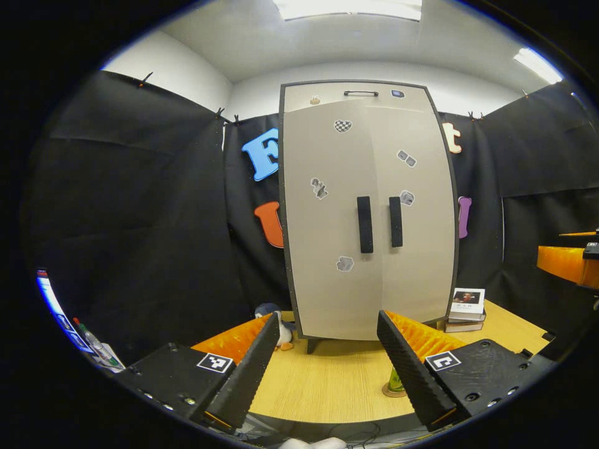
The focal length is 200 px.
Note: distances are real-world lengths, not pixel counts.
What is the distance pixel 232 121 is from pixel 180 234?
93.1cm

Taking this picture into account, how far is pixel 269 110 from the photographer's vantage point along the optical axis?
1.469 metres

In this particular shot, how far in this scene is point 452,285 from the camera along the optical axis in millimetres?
462

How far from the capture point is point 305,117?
1.612ft

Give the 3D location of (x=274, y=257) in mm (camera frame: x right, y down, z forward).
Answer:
(-150, 215, 1141)

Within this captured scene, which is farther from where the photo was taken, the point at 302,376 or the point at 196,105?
the point at 196,105

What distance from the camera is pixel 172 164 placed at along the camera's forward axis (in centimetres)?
77.9

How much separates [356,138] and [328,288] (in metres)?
0.448

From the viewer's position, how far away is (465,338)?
17.04 inches

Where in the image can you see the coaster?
[392, 393]

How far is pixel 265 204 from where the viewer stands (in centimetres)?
112.8

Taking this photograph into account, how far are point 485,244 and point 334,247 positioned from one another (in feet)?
3.575

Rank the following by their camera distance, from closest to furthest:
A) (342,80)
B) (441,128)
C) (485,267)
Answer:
(441,128), (342,80), (485,267)

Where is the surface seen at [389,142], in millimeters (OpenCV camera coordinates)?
(220, -237, 425)

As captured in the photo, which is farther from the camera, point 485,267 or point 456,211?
point 485,267

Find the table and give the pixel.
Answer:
(329,380)

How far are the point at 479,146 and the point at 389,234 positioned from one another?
1.154m

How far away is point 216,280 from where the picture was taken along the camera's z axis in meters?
0.985

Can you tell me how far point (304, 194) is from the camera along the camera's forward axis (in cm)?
51.2
